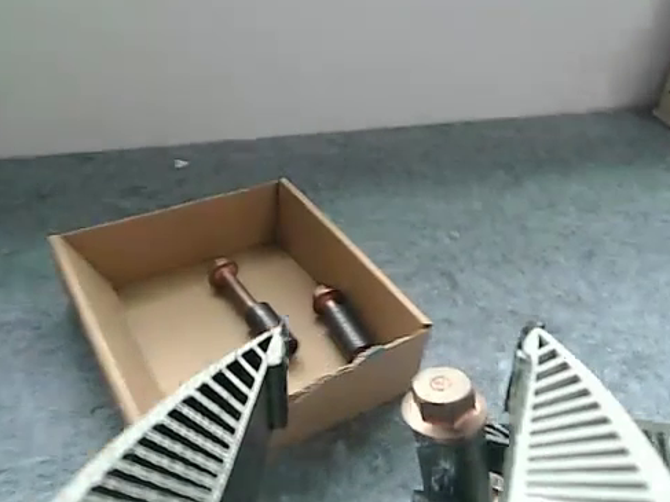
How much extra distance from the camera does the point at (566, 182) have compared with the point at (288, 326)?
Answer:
Approx. 16.6cm
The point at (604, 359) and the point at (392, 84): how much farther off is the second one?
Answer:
Approx. 17.1cm
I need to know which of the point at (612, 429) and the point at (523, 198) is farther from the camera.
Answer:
The point at (523, 198)
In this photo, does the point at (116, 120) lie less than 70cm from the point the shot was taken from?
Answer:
Yes
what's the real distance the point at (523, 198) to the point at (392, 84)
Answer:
Approx. 15.2cm
